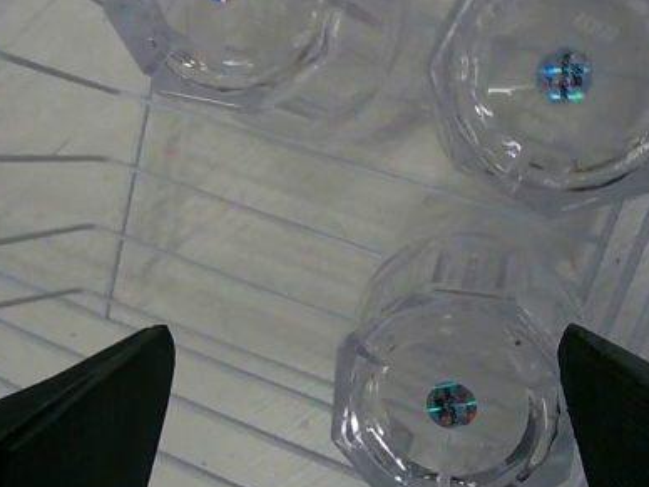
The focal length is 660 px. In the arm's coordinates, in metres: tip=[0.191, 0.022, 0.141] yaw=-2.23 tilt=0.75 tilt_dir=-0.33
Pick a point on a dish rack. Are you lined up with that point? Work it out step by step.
Dish rack: pixel (25, 211)
Spot straight below the gripper: (386, 304)
Gap right in the picture ≈ -0.215 m
Gap up in the picture ≈ 0.005 m
Picture right, in the arm's axes = (cos(yaw), sin(yaw)) = (cos(-2.23), sin(-2.23)) = (-0.612, -0.790)
Picture up, in the arm's axes = (-sin(yaw), cos(yaw)) = (0.790, -0.612)
Move = gap right * picture right + gap up * picture up = -0.215 * (-0.612, -0.790) + 0.005 * (0.790, -0.612) = (0.136, 0.167) m
Goal = tip + move = (0.191, 0.022) + (0.136, 0.167) = (0.327, 0.189) m
Distance to move = sqrt(0.136^2 + 0.167^2) = 0.215 m
Lined up (within 0.02 m)? 0.215 >= 0.02, so no
